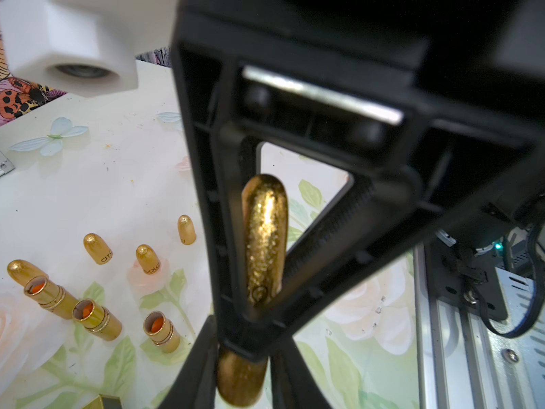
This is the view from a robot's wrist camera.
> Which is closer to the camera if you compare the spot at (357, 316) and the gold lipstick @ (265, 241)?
gold lipstick @ (265, 241)
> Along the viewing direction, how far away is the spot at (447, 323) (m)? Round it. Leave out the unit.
0.27
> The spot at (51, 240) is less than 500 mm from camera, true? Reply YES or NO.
YES
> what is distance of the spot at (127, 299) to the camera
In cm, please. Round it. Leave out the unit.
24
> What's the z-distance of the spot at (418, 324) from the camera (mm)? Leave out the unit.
267
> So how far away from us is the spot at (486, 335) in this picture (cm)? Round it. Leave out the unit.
27
